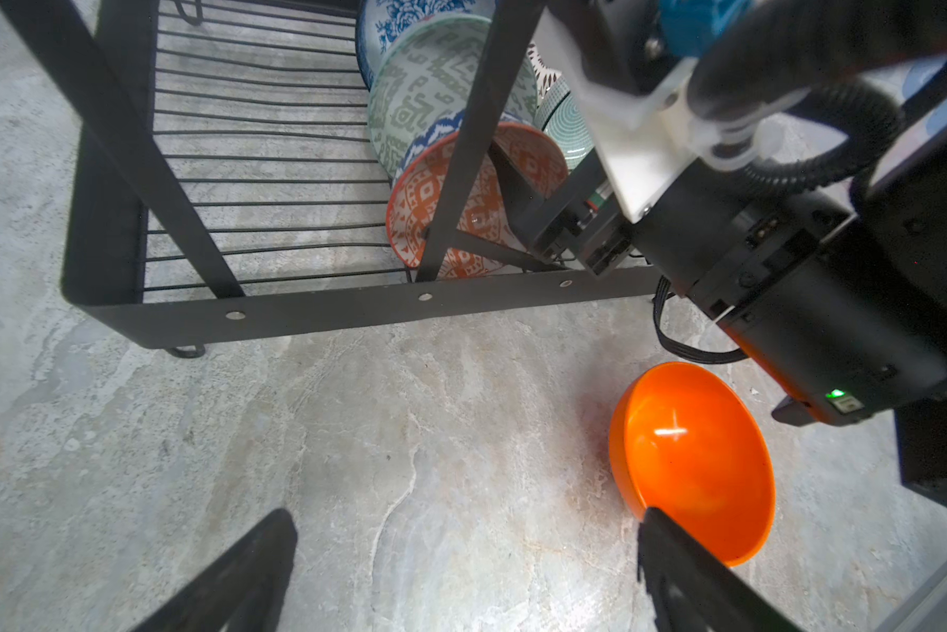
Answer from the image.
Getting the TCP in line with the orange-patterned bowl seen at (533,151) takes 0.04 m to the right and 0.08 m up.
Getting the TCP in line with the grey-green patterned round bowl seen at (424,78) takes 0.02 m to the left and 0.11 m up.
Getting the TCP in line with the dish rack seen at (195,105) takes 0.20 m to the left and 0.10 m up.
From the hand's current position, the plain orange bowl seen at (688,450) is to the right.
Along the gripper's pointing direction, the dish rack lies ahead of the fingertips by 0.25 m.
